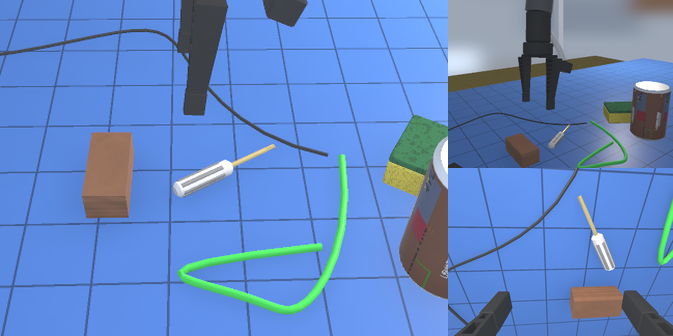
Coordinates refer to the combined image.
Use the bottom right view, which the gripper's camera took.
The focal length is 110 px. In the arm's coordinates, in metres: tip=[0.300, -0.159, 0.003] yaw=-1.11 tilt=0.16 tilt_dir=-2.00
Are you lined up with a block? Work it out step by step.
Block: pixel (595, 302)
Spot straight below the gripper: (559, 258)
Offset right in the picture ≈ 0.045 m
Offset up in the picture ≈ -0.056 m
Picture right, in the arm's axes = (cos(yaw), sin(yaw)) = (cos(-1.11), sin(-1.11)) = (0.445, -0.896)
Picture up, in the arm's axes = (-sin(yaw), cos(yaw)) = (0.896, 0.445)
Move = offset right * picture right + offset up * picture up = 0.045 * (0.445, -0.896) + (-0.056) * (0.896, 0.445) = (-0.030, -0.065) m
Target = tip + move = (0.300, -0.159) + (-0.030, -0.065) = (0.270, -0.224) m
Length of the move = sqrt((-0.030)^2 + (-0.065)^2) = 0.072 m
Lined up (within 0.02 m)? 0.072 >= 0.02, so no
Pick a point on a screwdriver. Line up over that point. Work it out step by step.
Screwdriver: pixel (599, 242)
Spot straight below the gripper: (559, 258)
Offset right in the picture ≈ 0.046 m
Offset up in the picture ≈ 0.024 m
Picture right, in the arm's axes = (cos(yaw), sin(yaw)) = (cos(-1.11), sin(-1.11)) = (0.445, -0.896)
Picture up, in the arm's axes = (-sin(yaw), cos(yaw)) = (0.896, 0.445)
Move = offset right * picture right + offset up * picture up = 0.046 * (0.445, -0.896) + 0.024 * (0.896, 0.445) = (0.042, -0.031) m
Target = tip + move = (0.300, -0.159) + (0.042, -0.031) = (0.342, -0.190) m
Length of the move = sqrt(0.042^2 + (-0.031)^2) = 0.052 m
Lined up already (within 0.02 m)? 0.052 >= 0.02, so no
